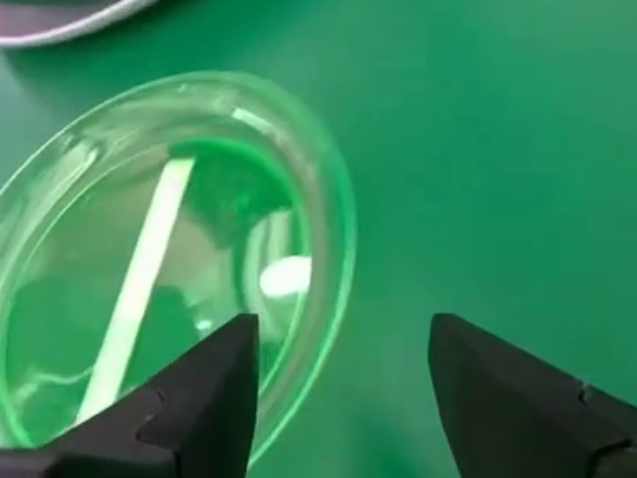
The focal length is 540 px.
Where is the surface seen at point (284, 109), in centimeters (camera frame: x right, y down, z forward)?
(-1.2, -4.6, 19.4)

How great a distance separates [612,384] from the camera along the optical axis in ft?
0.397

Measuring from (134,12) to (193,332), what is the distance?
0.512 feet

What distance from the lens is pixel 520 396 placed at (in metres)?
0.072

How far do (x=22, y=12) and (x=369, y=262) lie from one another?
22.8 centimetres

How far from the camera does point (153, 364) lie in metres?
0.164

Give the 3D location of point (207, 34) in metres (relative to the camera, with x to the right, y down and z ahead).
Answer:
(-0.048, -0.088, 0.234)

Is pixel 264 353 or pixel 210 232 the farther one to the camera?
pixel 210 232

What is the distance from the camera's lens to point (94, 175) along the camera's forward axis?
0.206m

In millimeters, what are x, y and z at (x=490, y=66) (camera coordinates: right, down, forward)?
(54, -54, 173)

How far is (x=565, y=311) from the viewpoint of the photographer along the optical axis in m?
0.131

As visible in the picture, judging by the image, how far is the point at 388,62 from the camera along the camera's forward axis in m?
0.190

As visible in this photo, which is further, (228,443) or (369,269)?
(369,269)

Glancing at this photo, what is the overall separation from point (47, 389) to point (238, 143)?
4.11 inches

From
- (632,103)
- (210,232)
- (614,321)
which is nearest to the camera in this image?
(614,321)

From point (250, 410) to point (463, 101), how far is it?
12.1cm

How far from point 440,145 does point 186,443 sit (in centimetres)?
12.9

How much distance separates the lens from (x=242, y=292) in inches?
6.49

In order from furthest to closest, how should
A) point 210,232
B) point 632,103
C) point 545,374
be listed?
point 210,232, point 632,103, point 545,374

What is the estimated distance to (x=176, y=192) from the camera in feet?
0.630

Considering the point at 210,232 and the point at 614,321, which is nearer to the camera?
the point at 614,321

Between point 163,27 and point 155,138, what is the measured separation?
0.247ft

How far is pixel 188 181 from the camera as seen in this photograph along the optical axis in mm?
192
